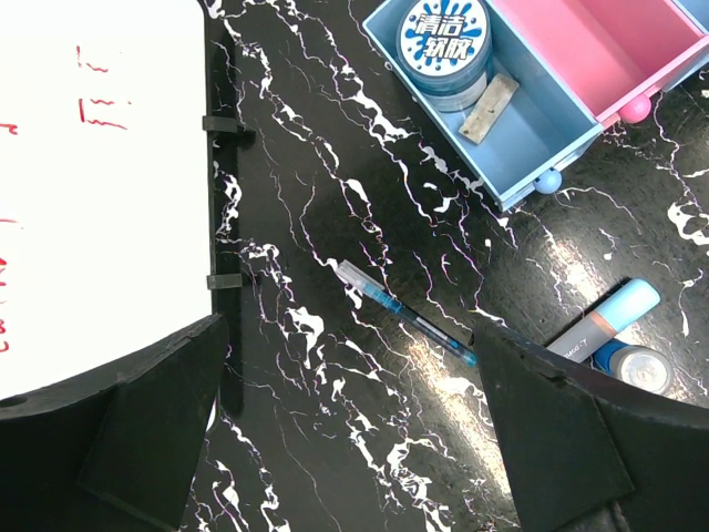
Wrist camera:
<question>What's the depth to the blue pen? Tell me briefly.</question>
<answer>The blue pen sits 367 mm from the camera.</answer>
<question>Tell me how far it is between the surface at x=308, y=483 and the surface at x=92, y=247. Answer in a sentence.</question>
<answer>A string stretched from the surface at x=308, y=483 to the surface at x=92, y=247 would measure 280 mm.</answer>
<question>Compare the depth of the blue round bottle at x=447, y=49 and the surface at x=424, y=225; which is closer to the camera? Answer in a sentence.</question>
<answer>The blue round bottle at x=447, y=49 and the surface at x=424, y=225 differ in depth, and the closer of them is the blue round bottle at x=447, y=49.</answer>
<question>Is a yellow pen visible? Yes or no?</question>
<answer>no</answer>
